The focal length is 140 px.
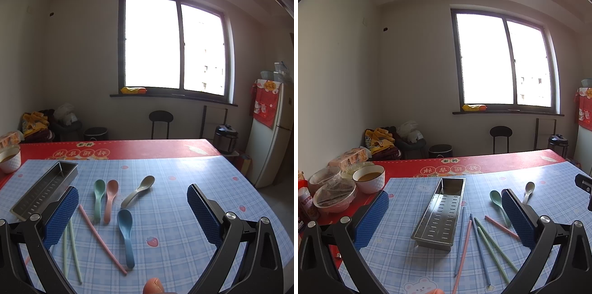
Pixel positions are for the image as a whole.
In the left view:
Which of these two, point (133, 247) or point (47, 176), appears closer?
point (133, 247)

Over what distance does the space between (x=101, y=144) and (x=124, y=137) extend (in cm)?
78.8

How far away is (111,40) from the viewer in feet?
3.492

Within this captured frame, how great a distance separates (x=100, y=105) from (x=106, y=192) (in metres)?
1.132

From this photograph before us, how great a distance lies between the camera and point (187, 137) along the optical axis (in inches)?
62.96

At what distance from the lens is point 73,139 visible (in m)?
1.287

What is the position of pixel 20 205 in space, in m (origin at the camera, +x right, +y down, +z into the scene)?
(-0.348, 0.163, 0.243)

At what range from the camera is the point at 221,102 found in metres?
1.467

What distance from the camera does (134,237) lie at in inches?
10.37

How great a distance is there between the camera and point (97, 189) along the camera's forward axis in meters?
0.383

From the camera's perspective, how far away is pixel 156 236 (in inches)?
10.65

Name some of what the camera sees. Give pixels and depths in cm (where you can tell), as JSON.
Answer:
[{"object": "beige spoon", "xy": [138, 189], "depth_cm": 39.2}, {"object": "long perforated steel tray", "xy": [46, 188], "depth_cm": 36.2}, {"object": "fridge", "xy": [271, 133]}, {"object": "pink spoon", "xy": [111, 199], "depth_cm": 34.7}, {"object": "blue spoon", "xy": [125, 232], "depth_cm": 26.7}, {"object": "green spoon", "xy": [98, 195], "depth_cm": 35.9}]

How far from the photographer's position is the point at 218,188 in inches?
16.61

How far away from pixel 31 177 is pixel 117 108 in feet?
3.589

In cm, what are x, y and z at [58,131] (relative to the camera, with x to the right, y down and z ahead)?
(-74.9, -14.0, 101.6)

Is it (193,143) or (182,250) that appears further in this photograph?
(193,143)

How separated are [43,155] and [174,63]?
1528 millimetres

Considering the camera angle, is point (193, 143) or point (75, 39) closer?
point (193, 143)
